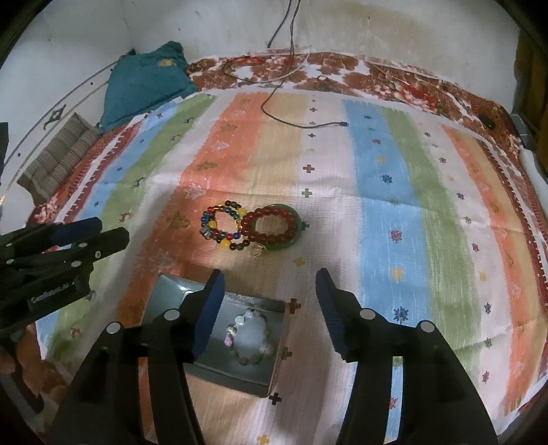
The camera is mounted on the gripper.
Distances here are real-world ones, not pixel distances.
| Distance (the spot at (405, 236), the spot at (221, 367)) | 0.301 meters |
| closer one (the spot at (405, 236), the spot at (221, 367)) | the spot at (221, 367) |
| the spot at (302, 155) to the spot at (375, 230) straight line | 0.191 meters |
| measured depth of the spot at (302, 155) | 0.373 meters |
